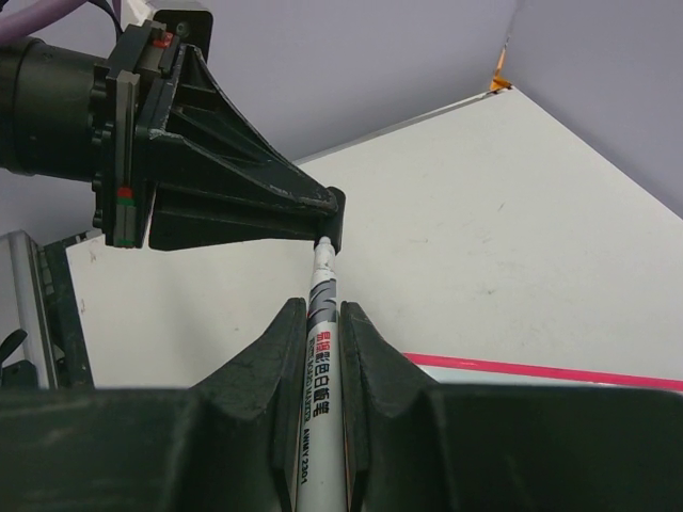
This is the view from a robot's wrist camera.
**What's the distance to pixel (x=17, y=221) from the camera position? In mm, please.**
~553 mm.

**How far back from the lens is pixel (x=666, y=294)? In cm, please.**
~51.8 cm.

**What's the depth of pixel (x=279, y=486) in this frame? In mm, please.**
~64 mm.

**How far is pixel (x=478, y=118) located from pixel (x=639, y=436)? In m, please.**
~0.732 m.

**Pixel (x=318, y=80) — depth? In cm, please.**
~62.1 cm.

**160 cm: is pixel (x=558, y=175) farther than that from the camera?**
No.

